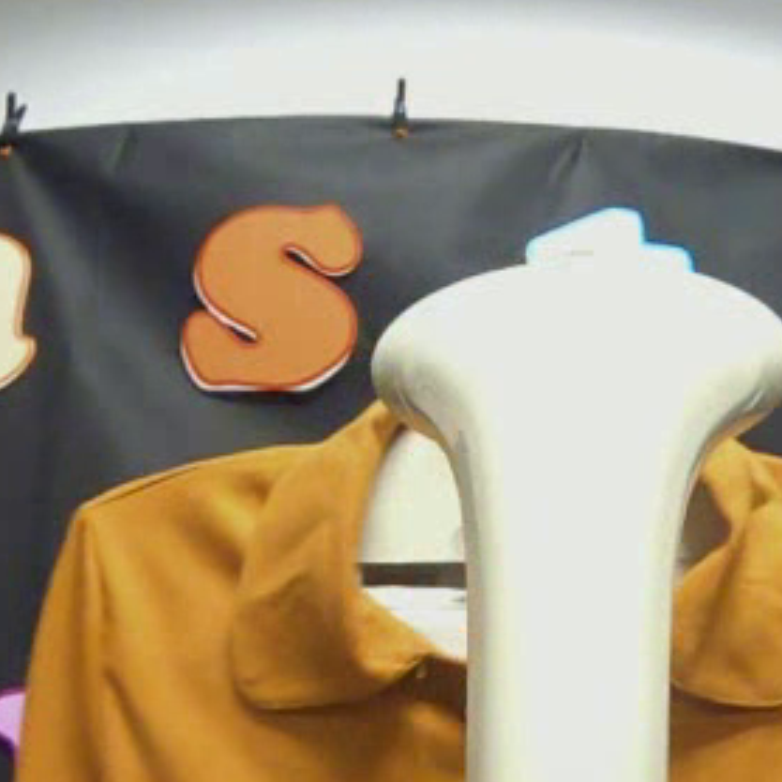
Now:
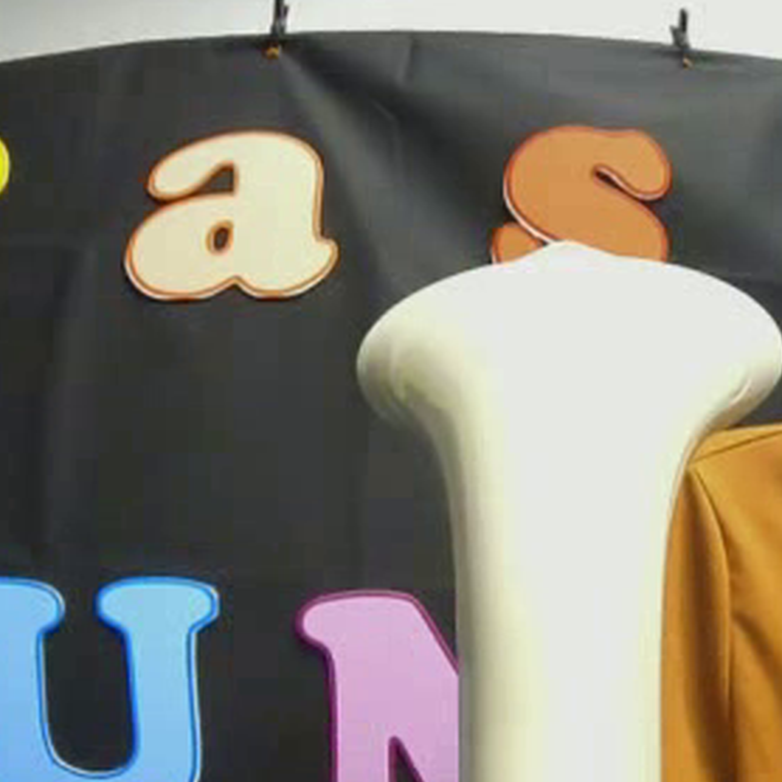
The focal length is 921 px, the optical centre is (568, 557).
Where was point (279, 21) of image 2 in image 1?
[13, 121]
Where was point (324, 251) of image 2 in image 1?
[24, 348]
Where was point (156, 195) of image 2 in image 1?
out of view
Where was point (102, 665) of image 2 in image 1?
out of view
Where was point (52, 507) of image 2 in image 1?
out of view
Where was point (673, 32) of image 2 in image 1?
[392, 103]
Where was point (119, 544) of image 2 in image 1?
out of view
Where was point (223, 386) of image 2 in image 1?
out of view
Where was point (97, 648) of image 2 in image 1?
out of view
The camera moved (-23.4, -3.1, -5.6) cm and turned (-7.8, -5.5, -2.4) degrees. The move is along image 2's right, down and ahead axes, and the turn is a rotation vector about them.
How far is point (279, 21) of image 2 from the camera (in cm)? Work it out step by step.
In image 1: (13, 121)
Lens distortion: too large to triangulate
Depth by eye ≈ 92.4 cm
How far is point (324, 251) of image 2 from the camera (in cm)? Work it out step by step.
In image 1: (24, 348)
Lens distortion: too large to triangulate
Depth by eye ≈ 91.6 cm
